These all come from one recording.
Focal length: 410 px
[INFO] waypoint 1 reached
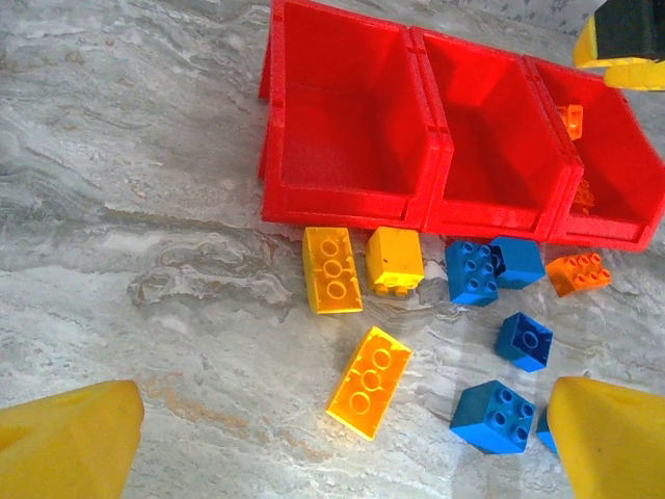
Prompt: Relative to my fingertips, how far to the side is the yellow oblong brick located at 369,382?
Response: 0.7 in right

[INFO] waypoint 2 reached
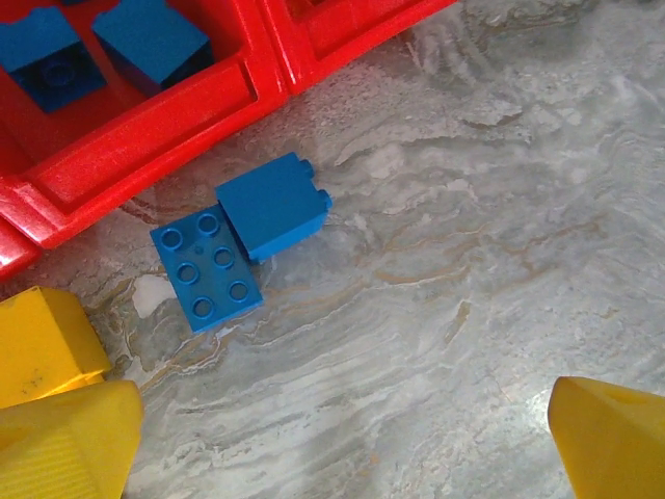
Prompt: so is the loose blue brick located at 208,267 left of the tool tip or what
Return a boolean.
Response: true

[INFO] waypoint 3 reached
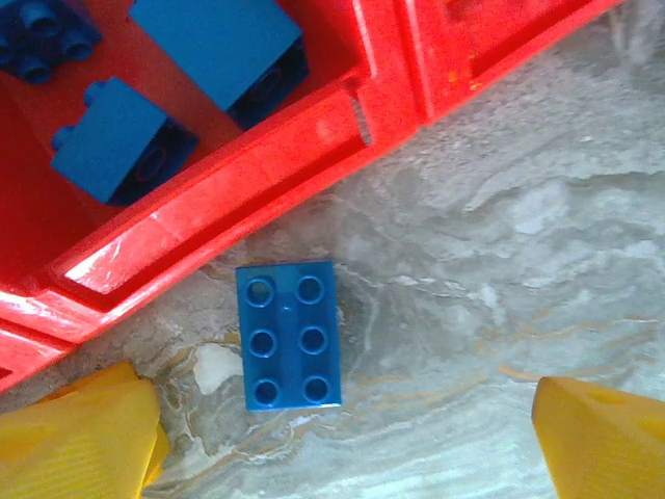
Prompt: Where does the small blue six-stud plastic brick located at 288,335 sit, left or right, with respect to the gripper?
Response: left

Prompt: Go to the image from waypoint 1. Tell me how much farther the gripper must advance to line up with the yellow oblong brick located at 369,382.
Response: around 5.0 in

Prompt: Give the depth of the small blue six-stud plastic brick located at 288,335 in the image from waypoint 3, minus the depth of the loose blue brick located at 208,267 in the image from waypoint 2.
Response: -1.7 in

